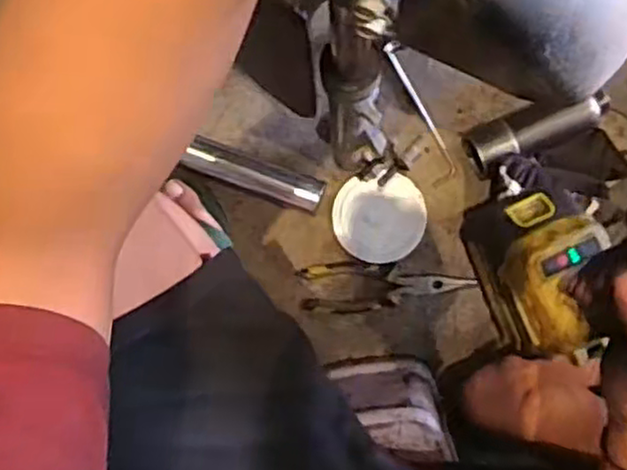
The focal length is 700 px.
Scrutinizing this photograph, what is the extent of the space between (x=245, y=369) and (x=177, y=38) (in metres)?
0.317

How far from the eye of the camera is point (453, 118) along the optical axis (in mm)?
786

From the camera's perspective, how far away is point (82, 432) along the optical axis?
0.256m

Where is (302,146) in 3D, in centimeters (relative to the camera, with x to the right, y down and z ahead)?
(-1.3, -9.9, 78.7)

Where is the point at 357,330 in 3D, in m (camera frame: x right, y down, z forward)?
(0.049, 0.108, 0.792)

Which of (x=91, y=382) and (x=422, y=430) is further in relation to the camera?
(x=422, y=430)

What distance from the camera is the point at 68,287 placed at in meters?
0.251

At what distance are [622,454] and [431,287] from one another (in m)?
0.377

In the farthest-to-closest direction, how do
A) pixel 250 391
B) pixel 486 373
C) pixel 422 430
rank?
pixel 486 373 → pixel 422 430 → pixel 250 391

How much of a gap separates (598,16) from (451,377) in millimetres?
472

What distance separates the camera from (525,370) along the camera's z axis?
0.694 metres

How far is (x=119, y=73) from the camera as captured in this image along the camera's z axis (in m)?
0.197

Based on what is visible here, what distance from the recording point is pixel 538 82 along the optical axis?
1.455ft

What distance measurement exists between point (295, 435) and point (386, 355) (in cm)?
30.4

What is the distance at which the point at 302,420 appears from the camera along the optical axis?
0.504 meters

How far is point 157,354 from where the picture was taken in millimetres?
390

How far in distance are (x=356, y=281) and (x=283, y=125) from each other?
192 mm

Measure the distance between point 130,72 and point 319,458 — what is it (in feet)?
1.241

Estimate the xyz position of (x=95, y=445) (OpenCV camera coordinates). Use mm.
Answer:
(-83, 81, 266)

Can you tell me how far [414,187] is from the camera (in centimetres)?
78.4

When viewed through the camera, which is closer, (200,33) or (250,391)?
(200,33)

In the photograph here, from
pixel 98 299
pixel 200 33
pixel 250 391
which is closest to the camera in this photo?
pixel 200 33

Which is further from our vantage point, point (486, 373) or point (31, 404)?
point (486, 373)
